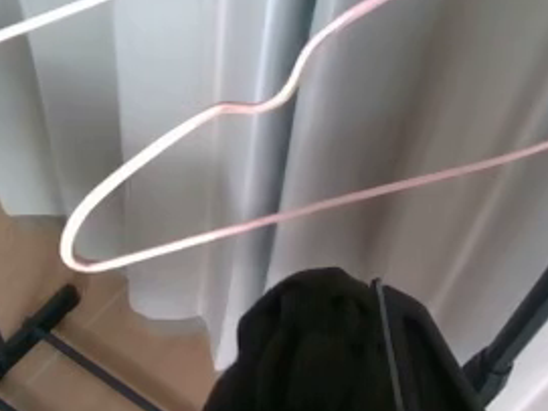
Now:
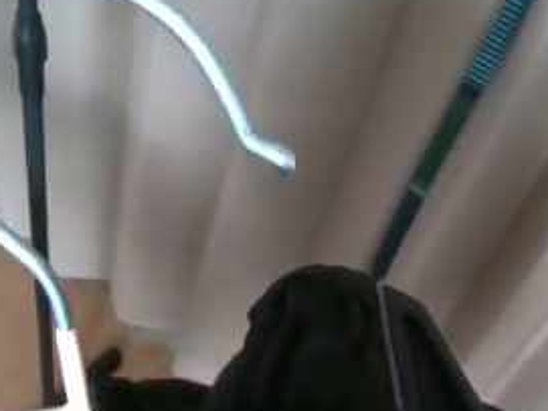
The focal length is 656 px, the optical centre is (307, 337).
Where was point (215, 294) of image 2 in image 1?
[151, 223]
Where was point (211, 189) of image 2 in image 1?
[117, 109]
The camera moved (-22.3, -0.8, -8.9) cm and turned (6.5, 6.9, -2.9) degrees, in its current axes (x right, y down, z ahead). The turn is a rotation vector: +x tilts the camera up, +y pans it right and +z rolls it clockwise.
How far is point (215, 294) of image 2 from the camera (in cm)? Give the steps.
In image 1: (151, 223)
Lens distortion: small
With the camera's turn undone = (151, 223) rotated by (-6.5, -6.9, 2.9) degrees = (72, 286)
Shift in x = 72 - 215 = -143 px
Pixels from centre = 72 - 307 = -235 px
Depth = (focal length * move right - pixels from centre * move ahead) / shift = (656 * (-22.3) - (-235) * (-8.9)) / (-143) = (-14628.8 - 2091.5) / (-143) = -16720.3 / (-143) = 116.9 cm
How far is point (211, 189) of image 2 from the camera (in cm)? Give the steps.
In image 1: (117, 109)
Lens distortion: small
With the camera's turn undone = (117, 109) rotated by (-6.5, -6.9, 2.9) degrees = (46, 171)
Shift in x = 46 - 211 = -165 px
Pixels from centre = 46 - 307 = -261 px
Depth = (focal length * move right - pixels from centre * move ahead) / shift = (656 * (-22.3) - (-261) * (-8.9)) / (-165) = (-14628.8 - 2322.9) / (-165) = -16951.7 / (-165) = 102.7 cm
